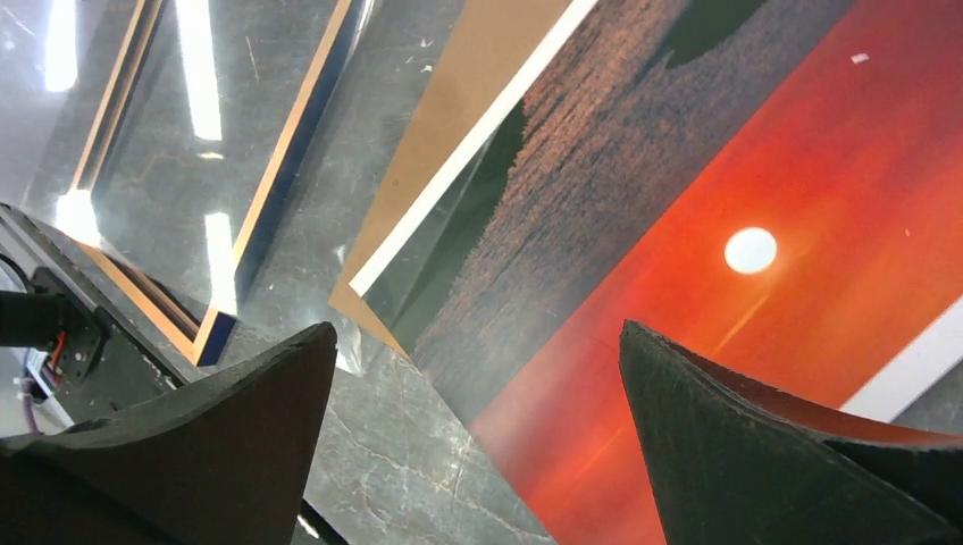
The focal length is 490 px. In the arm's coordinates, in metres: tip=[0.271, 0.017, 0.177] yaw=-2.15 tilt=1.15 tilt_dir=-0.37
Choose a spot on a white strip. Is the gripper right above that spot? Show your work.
White strip: at (928, 358)
Going straight down, the gripper lands at: (597, 356)
Offset right in the image ≈ 0.154 m
Offset up in the image ≈ -0.006 m
Image right, in the arm's axes = (cos(yaw), sin(yaw)) = (cos(-2.15), sin(-2.15)) = (-0.547, -0.837)
Image up, in the arm's axes = (-sin(yaw), cos(yaw)) = (0.837, -0.547)
Move = offset right × image right + offset up × image up = 0.154 × (-0.547, -0.837) + (-0.006) × (0.837, -0.547) = (-0.089, -0.126) m
Target = tip + move = (0.271, 0.017) + (-0.089, -0.126) = (0.182, -0.109) m
Distance to move = √((-0.089)² + (-0.126)²) = 0.154 m
Lined up (within 0.02 m)? 0.154 ≥ 0.02, so no
